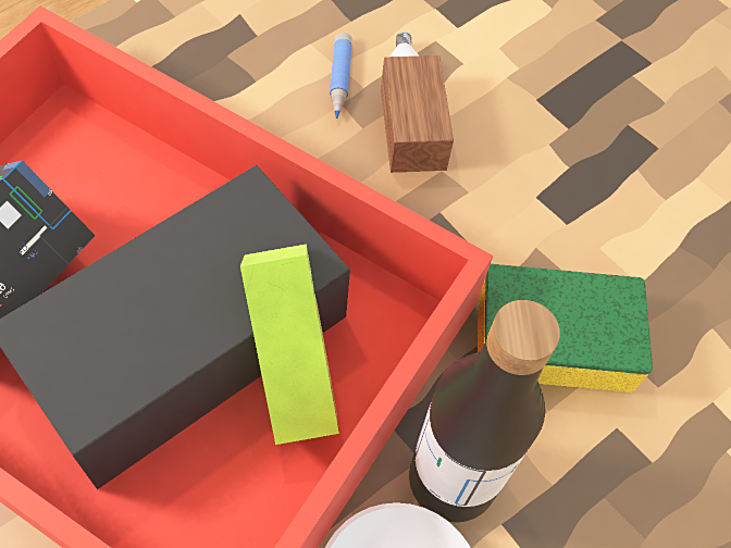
> camera to point column 219, row 253 distance pls
Measure in centimetres.
59.8
> camera to the block at column 416, row 114 distance pls
Measure in centimetres.
70.9
> camera to the marker at column 341, row 71 distance pls
Measure in centimetres.
75.9
> camera to point column 224, row 101 distance pls
Measure in centimetres.
75.6
